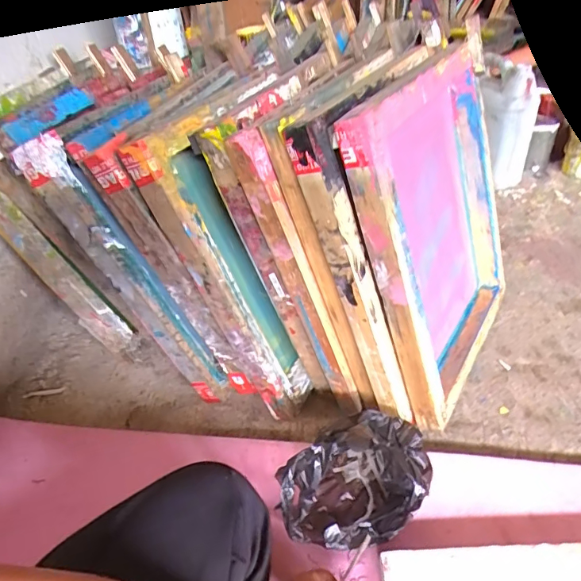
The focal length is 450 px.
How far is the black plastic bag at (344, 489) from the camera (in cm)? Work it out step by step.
Endpoints: (275, 477), (432, 477)
Actual size ≈ 20.0 cm
Size in pixels = 432 - 275 = 157 px
Distance from the camera = focal length * actual size / size in pixels = 450 * 20.0 / 157 = 57.3 cm
